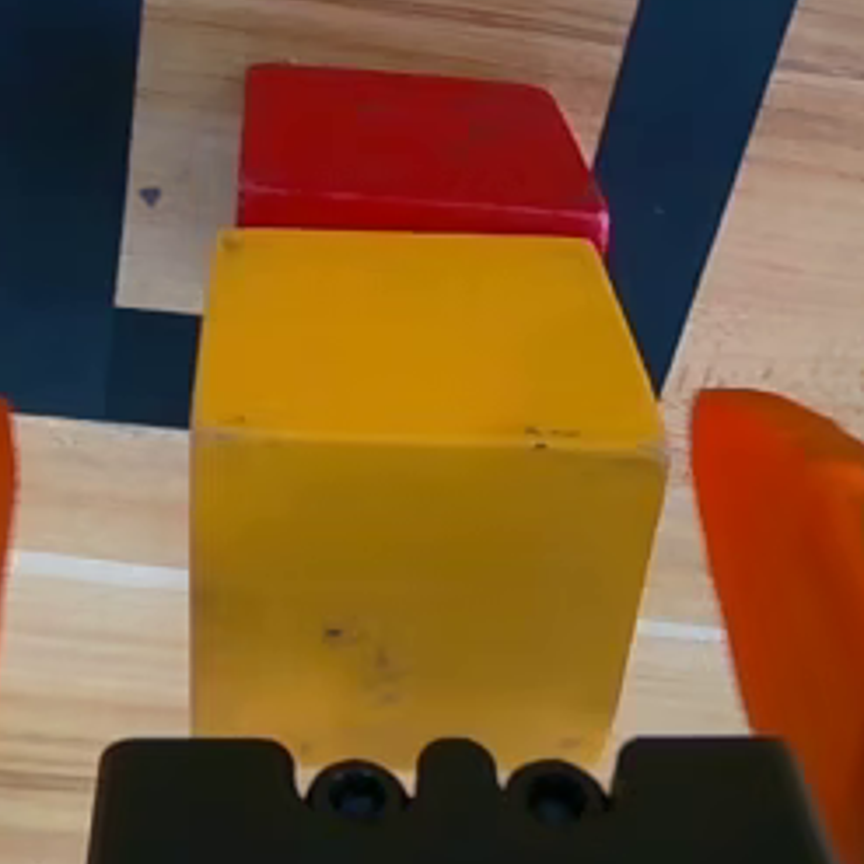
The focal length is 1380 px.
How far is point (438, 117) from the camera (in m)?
0.166
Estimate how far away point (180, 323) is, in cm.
19.8
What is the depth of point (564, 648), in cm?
12.6
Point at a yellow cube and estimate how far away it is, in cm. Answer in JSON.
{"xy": [421, 494], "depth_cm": 11.8}
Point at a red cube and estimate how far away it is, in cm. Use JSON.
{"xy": [414, 155], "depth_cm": 15.4}
